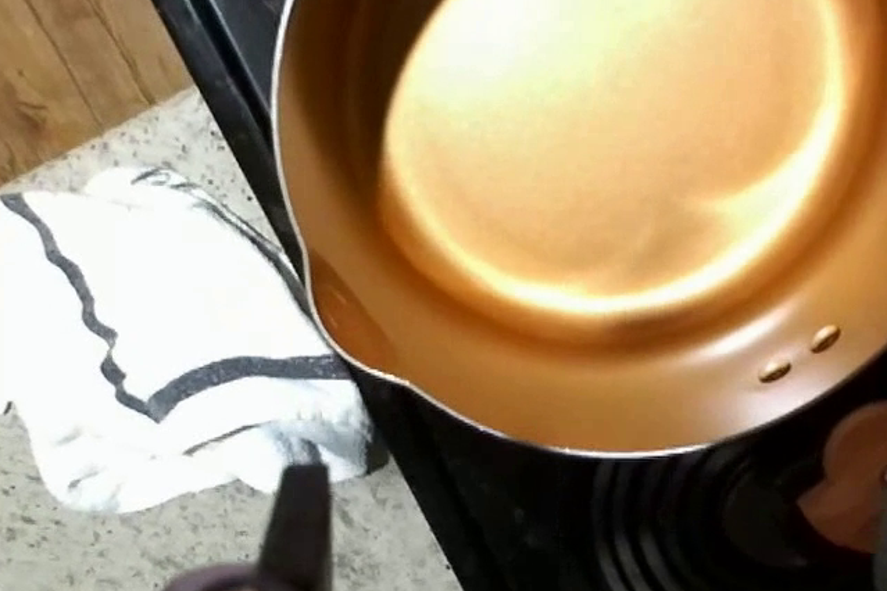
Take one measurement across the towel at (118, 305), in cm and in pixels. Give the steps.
True size ≈ 18.5 cm
Edge pixels: (90, 179), (163, 502)
Size in the image = √((163 − 90)² + (502 − 179)²) = 331 px
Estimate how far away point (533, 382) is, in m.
0.420
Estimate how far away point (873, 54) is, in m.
0.407
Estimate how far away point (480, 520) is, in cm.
53.5
